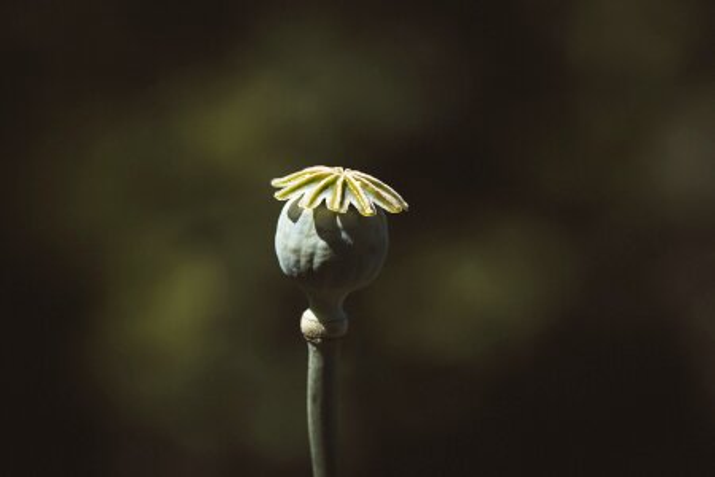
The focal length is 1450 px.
Not the length, the width: how wide is the poppy seed pod?
Maybe 31mm.
How long is the poppy seed pod?
My estimate is 49mm.
Range to the poppy seed pod?
The camera is 403mm from the poppy seed pod.
